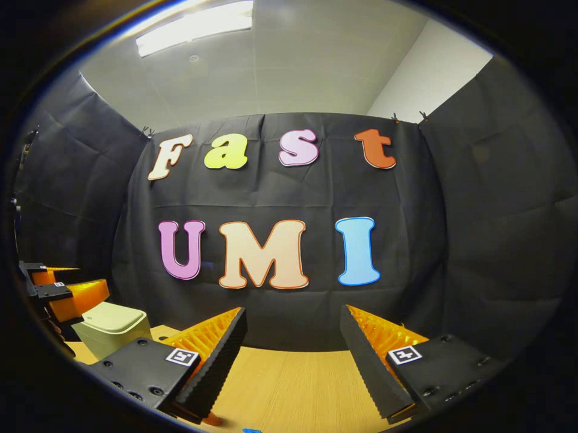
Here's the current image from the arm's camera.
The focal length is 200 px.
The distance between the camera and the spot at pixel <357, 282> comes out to 0.647 m.
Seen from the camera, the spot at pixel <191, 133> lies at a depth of 1.046 m.
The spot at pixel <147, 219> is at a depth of 0.870 m.
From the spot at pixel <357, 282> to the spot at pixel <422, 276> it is 0.285 m.
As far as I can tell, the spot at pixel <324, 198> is 0.784 m from the camera.
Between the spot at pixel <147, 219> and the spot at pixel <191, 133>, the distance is 0.651 m.
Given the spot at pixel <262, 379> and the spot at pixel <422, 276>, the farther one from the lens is the spot at pixel <422, 276>.
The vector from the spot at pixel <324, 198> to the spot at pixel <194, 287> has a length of 0.698 m.
